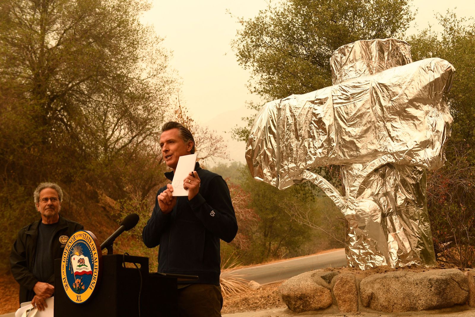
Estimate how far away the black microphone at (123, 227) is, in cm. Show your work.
Opposite edges: (138, 215), (107, 253)
Actual span across the line of sight ≈ 21.8 cm
Span in pixels = √((138 - 107)² + (253 - 215)²) = 49 px
Focal length ≈ 440 px
Distance from the camera = focal length × actual span / span in pixels = 440 × 21.8 / 49 = 195.8 cm
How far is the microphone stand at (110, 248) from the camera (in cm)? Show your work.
Opposite edges: (111, 242), (111, 254)
Actual span across the line of sight ≈ 5.1 cm
Span in pixels = 254 - 242 = 12 px
Distance from the camera = focal length × actual span / span in pixels = 440 × 5.1 / 12 = 187.0 cm
